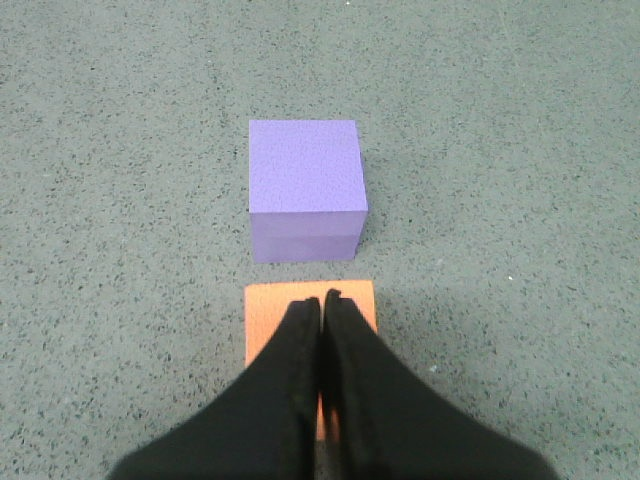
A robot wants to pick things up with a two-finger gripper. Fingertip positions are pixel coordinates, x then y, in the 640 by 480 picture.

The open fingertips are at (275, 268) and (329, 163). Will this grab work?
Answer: No

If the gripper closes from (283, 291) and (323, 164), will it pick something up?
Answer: No

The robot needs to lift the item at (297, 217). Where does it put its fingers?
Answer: [[233, 195], [373, 193]]

